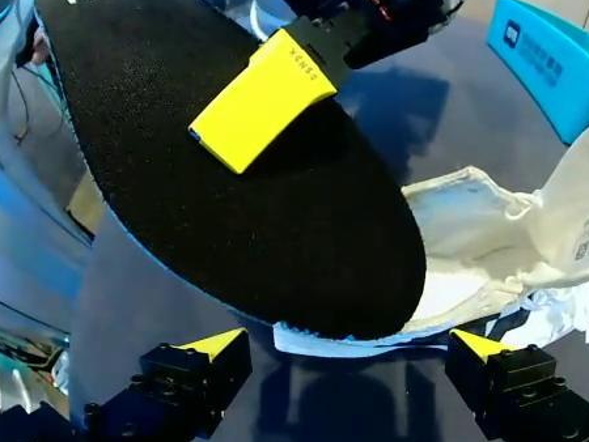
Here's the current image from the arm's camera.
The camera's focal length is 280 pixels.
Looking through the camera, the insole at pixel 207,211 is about 2.9 inches away.
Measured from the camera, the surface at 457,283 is 7.0 inches away.
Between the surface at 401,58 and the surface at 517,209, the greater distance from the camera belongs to the surface at 401,58.
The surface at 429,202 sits 5.0 inches from the camera.
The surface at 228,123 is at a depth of 2.9 inches.
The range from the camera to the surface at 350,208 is 3.8 inches.
